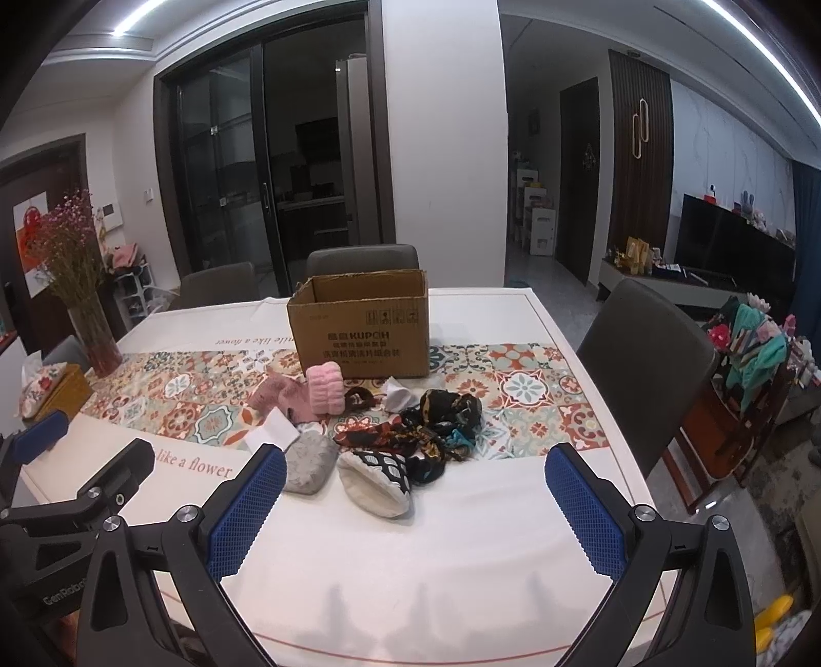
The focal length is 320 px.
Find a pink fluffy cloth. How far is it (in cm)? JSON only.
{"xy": [326, 388], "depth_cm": 46.5}
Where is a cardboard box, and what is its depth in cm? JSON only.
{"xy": [366, 322], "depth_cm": 50.1}
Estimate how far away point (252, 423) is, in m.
0.48
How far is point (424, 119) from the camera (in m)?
1.26
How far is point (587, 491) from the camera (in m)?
0.08
